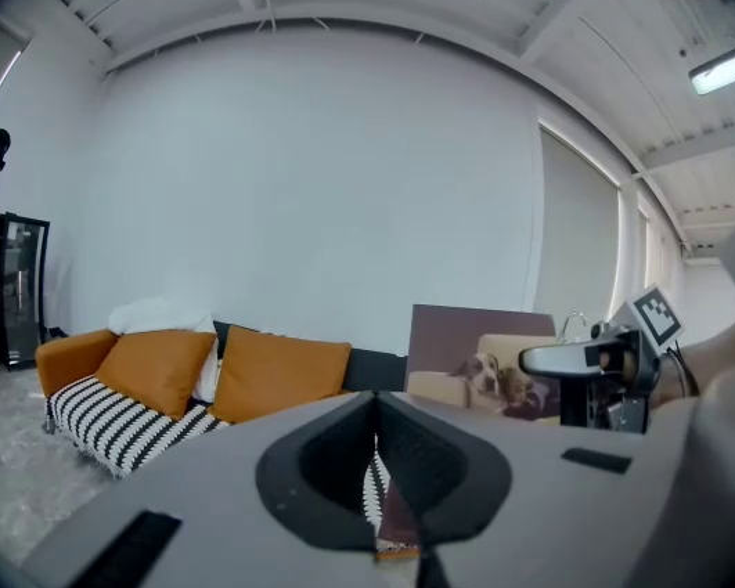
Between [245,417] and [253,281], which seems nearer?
[245,417]

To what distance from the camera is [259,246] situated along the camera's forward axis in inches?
35.31

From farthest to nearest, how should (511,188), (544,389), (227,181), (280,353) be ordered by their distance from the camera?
(511,188)
(227,181)
(280,353)
(544,389)

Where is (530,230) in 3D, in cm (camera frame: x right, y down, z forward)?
(96.4, -37.5, 102.0)

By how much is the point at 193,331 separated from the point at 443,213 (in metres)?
1.292

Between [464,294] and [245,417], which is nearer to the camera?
[245,417]

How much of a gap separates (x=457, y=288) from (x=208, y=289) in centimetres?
123.8

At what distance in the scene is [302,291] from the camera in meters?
0.932

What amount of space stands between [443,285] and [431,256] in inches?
6.15

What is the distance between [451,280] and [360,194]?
608 millimetres

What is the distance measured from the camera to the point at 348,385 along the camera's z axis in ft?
2.835

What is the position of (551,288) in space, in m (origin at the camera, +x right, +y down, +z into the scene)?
(1.207, -0.034, 1.110)

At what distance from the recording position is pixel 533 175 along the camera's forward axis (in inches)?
39.10

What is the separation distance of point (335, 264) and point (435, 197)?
594mm

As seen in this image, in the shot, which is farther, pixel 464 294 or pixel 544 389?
pixel 464 294

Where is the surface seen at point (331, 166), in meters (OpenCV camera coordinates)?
(-0.173, -0.610, 0.900)

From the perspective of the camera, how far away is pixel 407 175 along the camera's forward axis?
0.932 m

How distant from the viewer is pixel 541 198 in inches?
39.80

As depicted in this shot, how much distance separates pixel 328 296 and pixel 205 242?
68.0 centimetres

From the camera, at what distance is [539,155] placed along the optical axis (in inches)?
38.90

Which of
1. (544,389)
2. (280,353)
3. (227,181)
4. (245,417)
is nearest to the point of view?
(544,389)

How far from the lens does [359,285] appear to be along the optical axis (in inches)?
37.59

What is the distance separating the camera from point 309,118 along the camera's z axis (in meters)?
0.866
